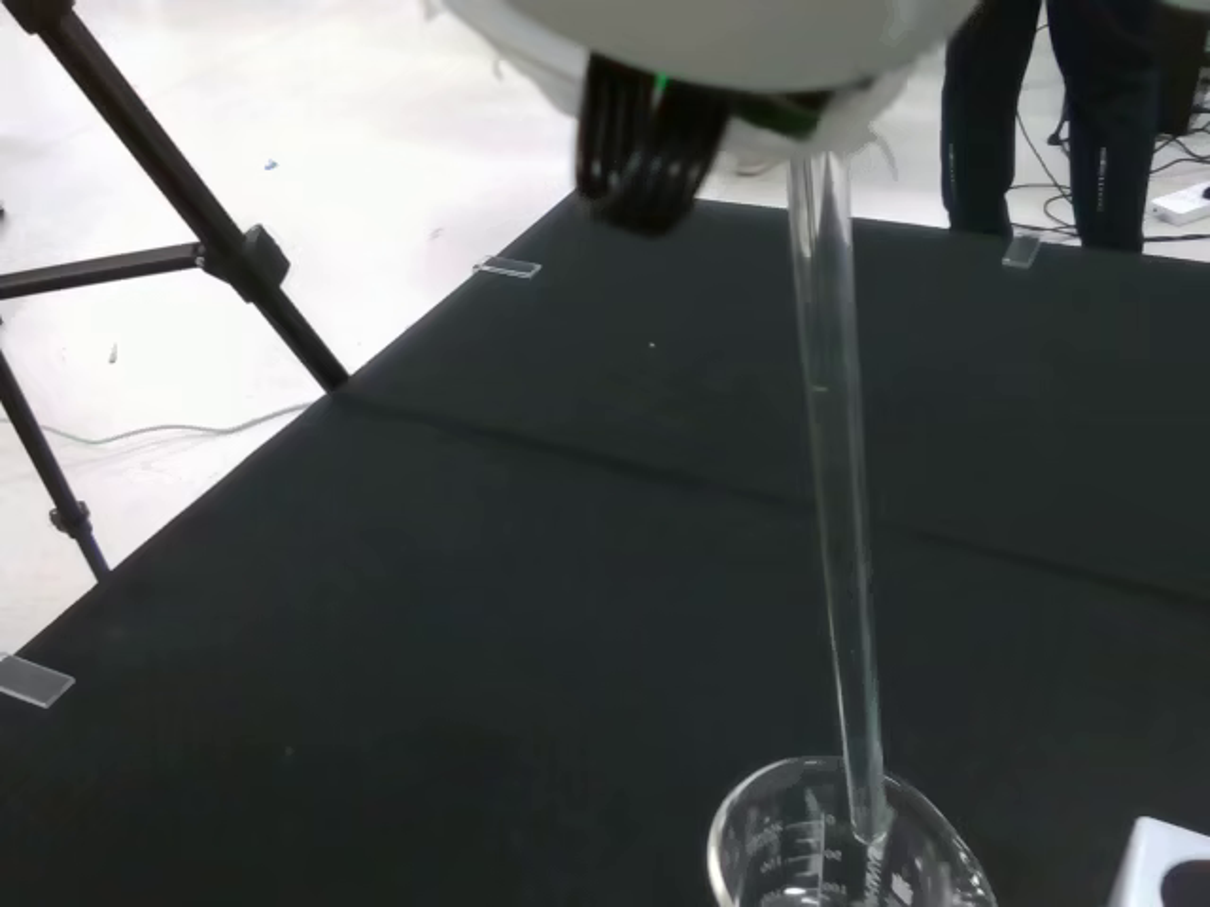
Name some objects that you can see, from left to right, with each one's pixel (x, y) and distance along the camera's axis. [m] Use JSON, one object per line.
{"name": "black tripod", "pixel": [250, 261], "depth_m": 0.671}
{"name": "clear glass beaker", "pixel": [783, 838], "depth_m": 0.349}

